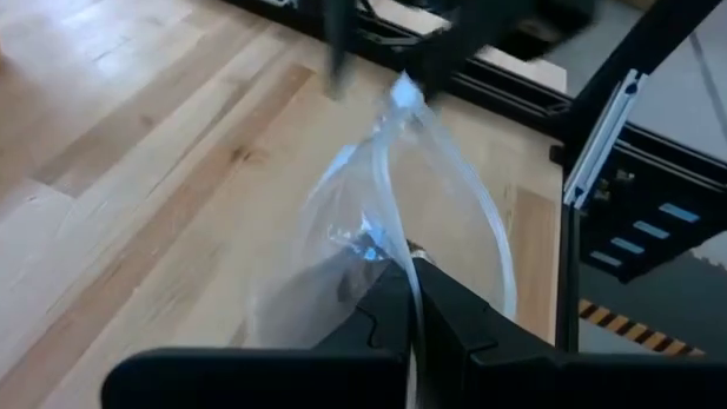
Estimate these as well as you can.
Looking at this photo, what's the depth of the point at 44,310?
Answer:
0.255 m
Guess how far the point at 140,321 is from the lens.
Answer:
0.263 m
How far is the point at 482,144 from where the picture was taken?
Answer:
0.451 m
checking depth order, the point at 108,143 or the point at 298,91 nearer the camera?
Answer:
The point at 108,143
Report the depth value at the point at 25,151.
Answer:
0.321 m
What's the range from the camera to the point at 533,252?
Answer:
0.371 m
I'd like to know the distance between the point at 140,321 and the point at 108,143.
Answer:
0.174 m
